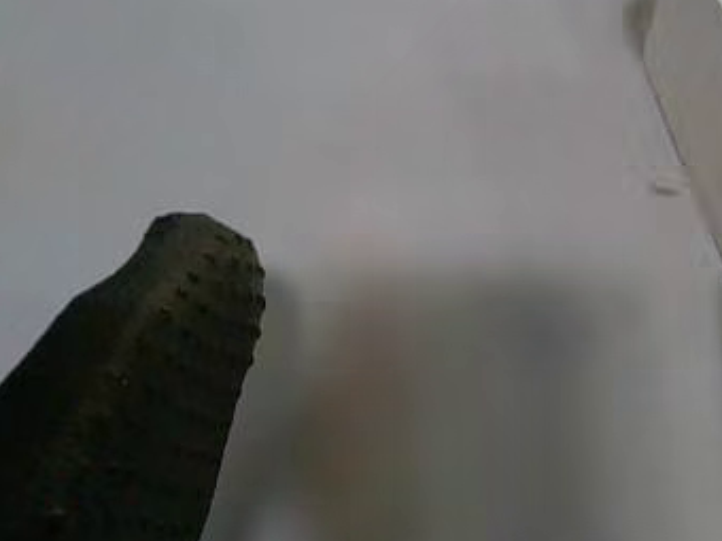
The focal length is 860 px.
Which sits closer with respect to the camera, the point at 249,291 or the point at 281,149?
the point at 249,291

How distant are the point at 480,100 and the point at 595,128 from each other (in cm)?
2.1

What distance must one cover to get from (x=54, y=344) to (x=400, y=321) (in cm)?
6.6

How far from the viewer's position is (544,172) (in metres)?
0.14

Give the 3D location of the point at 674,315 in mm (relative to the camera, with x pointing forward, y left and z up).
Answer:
(128, -48, -7)

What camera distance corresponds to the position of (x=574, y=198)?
0.457 feet

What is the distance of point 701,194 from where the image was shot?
13.5cm

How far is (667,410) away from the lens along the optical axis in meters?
0.12

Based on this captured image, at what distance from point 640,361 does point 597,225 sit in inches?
0.94

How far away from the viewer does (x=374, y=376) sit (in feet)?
0.42

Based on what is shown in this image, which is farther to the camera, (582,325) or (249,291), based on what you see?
(582,325)

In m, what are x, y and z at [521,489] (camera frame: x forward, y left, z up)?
(0.120, -0.022, -0.030)

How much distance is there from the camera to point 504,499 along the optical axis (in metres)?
0.12

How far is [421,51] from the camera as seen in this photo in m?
0.16

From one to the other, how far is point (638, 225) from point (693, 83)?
0.086 ft

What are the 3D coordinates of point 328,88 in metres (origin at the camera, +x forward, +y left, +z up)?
(0.154, 0.006, 0.033)

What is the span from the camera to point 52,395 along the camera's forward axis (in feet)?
0.23

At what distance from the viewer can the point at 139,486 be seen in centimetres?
7.2

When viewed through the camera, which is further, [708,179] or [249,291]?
[708,179]
